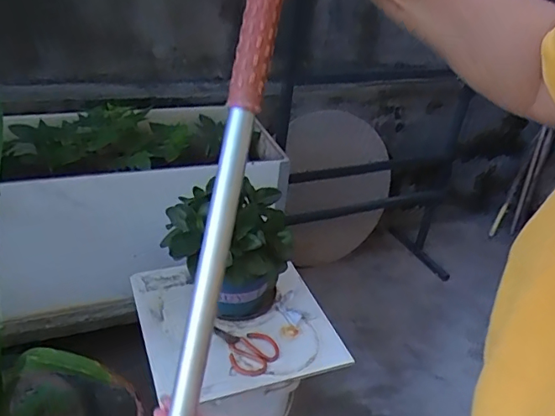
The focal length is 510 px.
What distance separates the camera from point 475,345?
170.4 cm

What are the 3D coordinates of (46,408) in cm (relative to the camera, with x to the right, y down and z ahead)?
(-54.7, 47.4, 121.0)

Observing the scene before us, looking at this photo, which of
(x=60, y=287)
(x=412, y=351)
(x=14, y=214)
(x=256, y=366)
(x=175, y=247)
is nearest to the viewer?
(x=175, y=247)

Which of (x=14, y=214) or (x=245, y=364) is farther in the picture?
(x=14, y=214)

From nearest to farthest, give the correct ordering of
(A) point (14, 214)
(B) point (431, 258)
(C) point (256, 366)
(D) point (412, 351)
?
(C) point (256, 366), (A) point (14, 214), (D) point (412, 351), (B) point (431, 258)

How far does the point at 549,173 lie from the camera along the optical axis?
2.352 metres

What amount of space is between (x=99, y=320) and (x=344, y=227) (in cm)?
95.2

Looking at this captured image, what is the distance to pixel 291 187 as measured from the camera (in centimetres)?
161.2

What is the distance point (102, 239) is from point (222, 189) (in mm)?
1038

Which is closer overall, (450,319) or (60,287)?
(60,287)

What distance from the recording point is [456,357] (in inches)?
65.28

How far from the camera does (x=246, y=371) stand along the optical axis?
3.426ft

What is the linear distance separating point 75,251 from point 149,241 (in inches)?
7.51

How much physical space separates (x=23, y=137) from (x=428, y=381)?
1381 mm

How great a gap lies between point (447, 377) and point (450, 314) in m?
0.316

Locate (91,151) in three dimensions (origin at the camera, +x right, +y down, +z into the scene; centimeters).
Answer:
(-52.9, -16.1, 145.0)

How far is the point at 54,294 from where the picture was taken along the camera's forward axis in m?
1.391

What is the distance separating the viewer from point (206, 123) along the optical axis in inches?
62.14

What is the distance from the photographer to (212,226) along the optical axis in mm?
404

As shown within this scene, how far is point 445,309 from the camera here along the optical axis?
1.886m

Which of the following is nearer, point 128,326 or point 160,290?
point 160,290

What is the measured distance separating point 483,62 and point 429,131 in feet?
5.190

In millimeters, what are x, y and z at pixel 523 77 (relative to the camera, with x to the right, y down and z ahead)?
(215, -114, 447)
